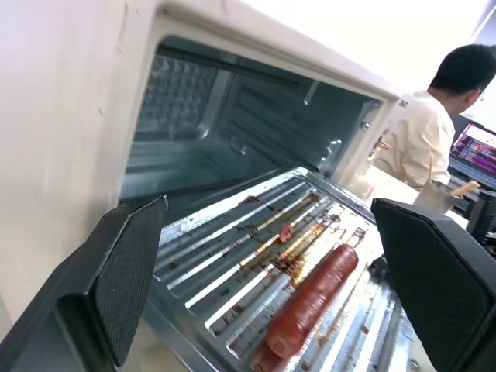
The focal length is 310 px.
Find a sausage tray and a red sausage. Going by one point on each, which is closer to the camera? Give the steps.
Sausage tray: pixel (226, 273), depth ~ 21.0 cm
Red sausage: pixel (291, 325), depth ~ 15.4 cm
Depths: 15.4 < 21.0
Closer to the camera: red sausage
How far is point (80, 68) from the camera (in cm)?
9.6
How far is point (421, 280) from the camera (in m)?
0.076
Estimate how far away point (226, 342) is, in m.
0.164
